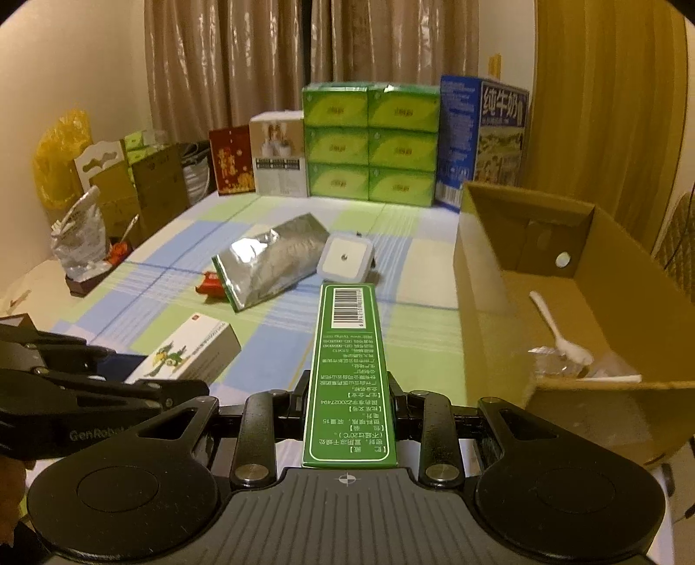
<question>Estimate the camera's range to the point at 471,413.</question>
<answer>0.087 m</answer>
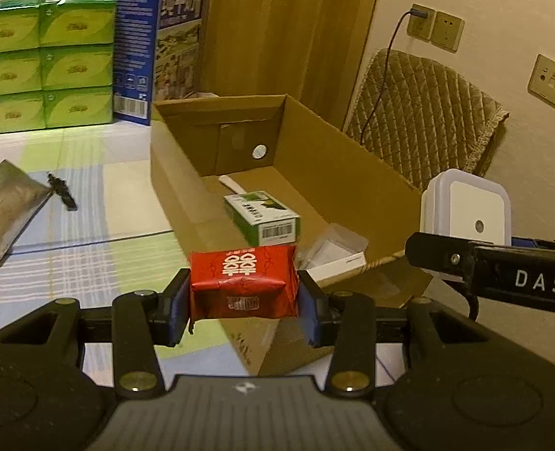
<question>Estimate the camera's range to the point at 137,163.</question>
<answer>0.539 m</answer>
